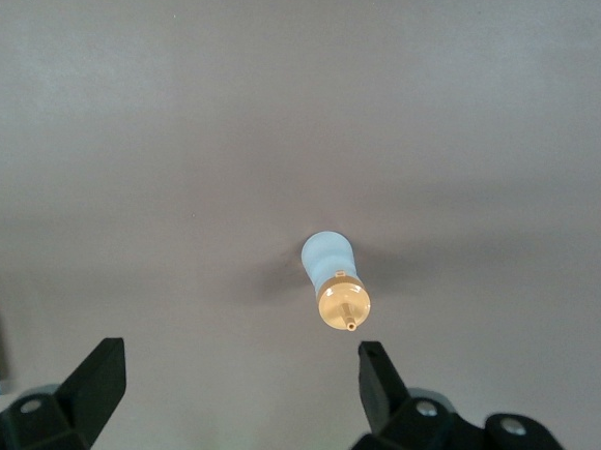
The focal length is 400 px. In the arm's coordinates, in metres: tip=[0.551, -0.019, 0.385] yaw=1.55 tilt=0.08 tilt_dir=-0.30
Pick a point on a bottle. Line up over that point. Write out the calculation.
Bottle: at (334, 280)
Spot straight below the gripper: (267, 193)
Gap right in the picture ≈ 0.072 m
Gap up in the picture ≈ -0.070 m
Picture right, in the arm's axes = (cos(yaw), sin(yaw)) = (cos(1.55), sin(1.55)) = (0.021, 1.000)
Picture up, in the arm's axes = (-sin(yaw), cos(yaw)) = (-1.000, 0.021)
Move = gap right · picture right + gap up · picture up = 0.072 · (0.021, 1.000) + (-0.070) · (-1.000, 0.021) = (0.072, 0.071) m
Target = tip + move = (0.551, -0.019) + (0.072, 0.071) = (0.623, 0.052) m
Distance to move = √(0.072² + 0.071²) = 0.101 m
Already lined up (within 0.02 m)? 0.101 ≥ 0.02, so no
